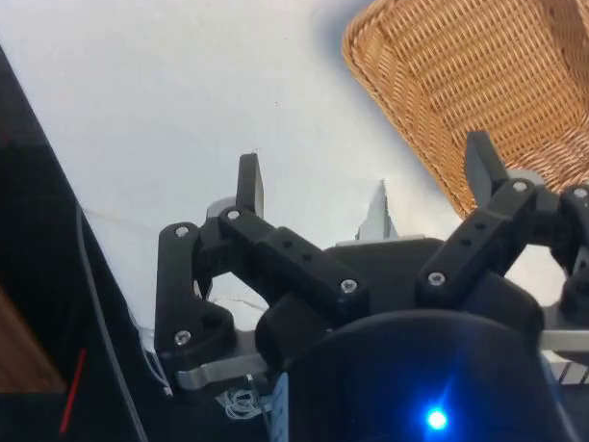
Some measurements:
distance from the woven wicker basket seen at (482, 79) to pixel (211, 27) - 10.5 inches
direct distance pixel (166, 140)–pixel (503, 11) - 14.3 inches
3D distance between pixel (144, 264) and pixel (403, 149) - 15.3 inches
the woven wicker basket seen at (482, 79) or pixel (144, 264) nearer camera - The woven wicker basket seen at (482, 79)
